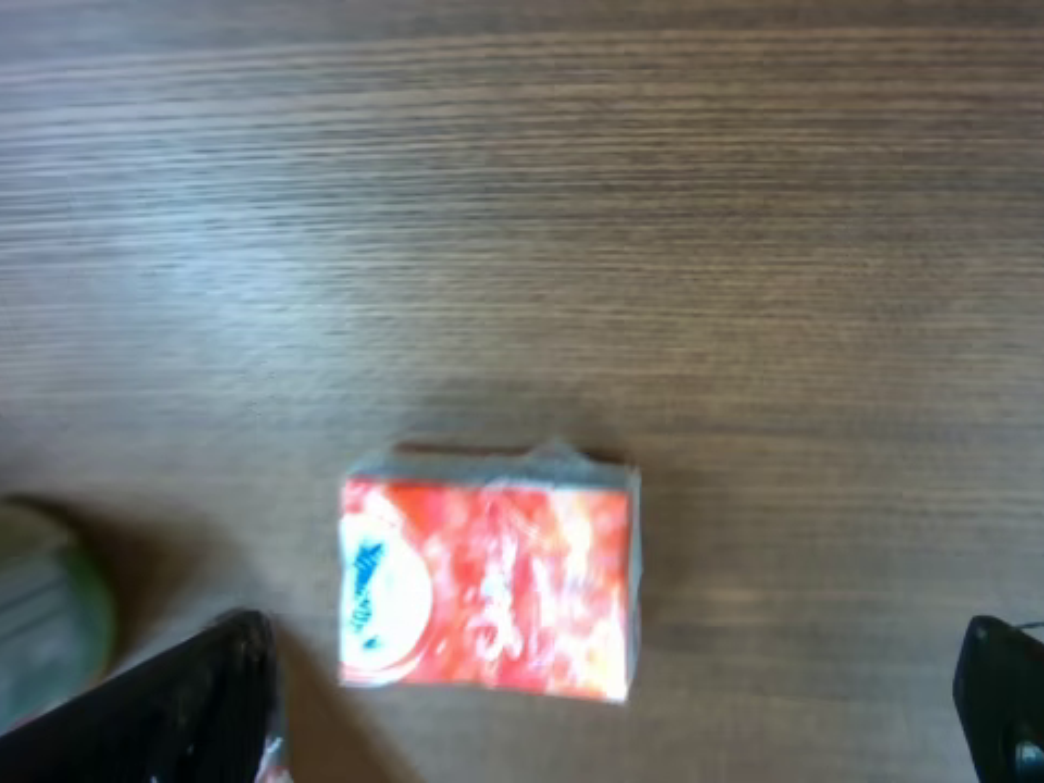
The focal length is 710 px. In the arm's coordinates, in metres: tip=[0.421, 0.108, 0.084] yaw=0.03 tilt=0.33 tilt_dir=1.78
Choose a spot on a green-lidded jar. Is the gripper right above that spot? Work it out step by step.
Green-lidded jar: pixel (22, 616)
Spot straight below the gripper: (635, 513)
Error right in the image ≈ -0.150 m
Error up in the image ≈ -0.030 m
Image right, in the arm's axes = (cos(yaw), sin(yaw)) = (cos(0.03), sin(0.03)) = (1.000, 0.030)
Image up, in the arm's axes = (-sin(yaw), cos(yaw)) = (-0.030, 1.000)
Move = error right * image right + error up * image up = -0.150 * (1.000, 0.030) + (-0.030) * (-0.030, 1.000) = (-0.149, -0.034) m
Goal = tip + move = (0.421, 0.108) + (-0.149, -0.034) = (0.272, 0.074) m
Length of the move = sqrt((-0.149)^2 + (-0.034)^2) = 0.153 m
Lined up (within 0.02 m)? 0.153 >= 0.02, so no
